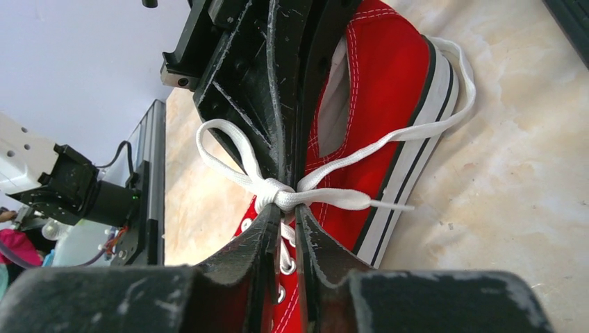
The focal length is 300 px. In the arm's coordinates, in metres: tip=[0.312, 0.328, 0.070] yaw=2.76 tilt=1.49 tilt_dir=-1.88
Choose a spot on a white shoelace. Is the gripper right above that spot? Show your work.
White shoelace: at (273, 192)
Spot straight below the gripper: (286, 209)
Error right in the picture ≈ 0.006 m, ignoring height (the point only appears left of the landing spot because of the viewpoint)
Error up in the picture ≈ 0.002 m
Picture right, in the arm's axes = (cos(yaw), sin(yaw)) = (cos(2.76), sin(2.76)) = (-0.928, 0.372)
Picture up, in the arm's axes = (-sin(yaw), cos(yaw)) = (-0.372, -0.928)
Move = error right × picture right + error up × picture up = 0.006 × (-0.928, 0.372) + 0.002 × (-0.372, -0.928) = (-0.006, 0.000) m
New position = tip + move = (0.312, 0.328) + (-0.006, 0.000) = (0.306, 0.328) m
Length of the move = √((-0.006)² + 0.000²) = 0.006 m
Lined up (within 0.02 m)? 0.006 < 0.02, so yes
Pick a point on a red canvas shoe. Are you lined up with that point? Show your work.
Red canvas shoe: at (389, 96)
Spot straight below the gripper: (286, 209)
Error right in the picture ≈ 0.058 m
Error up in the picture ≈ 0.051 m
Picture right, in the arm's axes = (cos(yaw), sin(yaw)) = (cos(2.76), sin(2.76)) = (-0.928, 0.372)
Picture up, in the arm's axes = (-sin(yaw), cos(yaw)) = (-0.372, -0.928)
Move = error right × picture right + error up × picture up = 0.058 × (-0.928, 0.372) + 0.051 × (-0.372, -0.928) = (-0.073, -0.026) m
New position = tip + move = (0.312, 0.328) + (-0.073, -0.026) = (0.239, 0.302) m
Length of the move = √((-0.073)² + (-0.026)²) = 0.077 m
Lined up (within 0.02 m)? 0.077 ≥ 0.02, so no
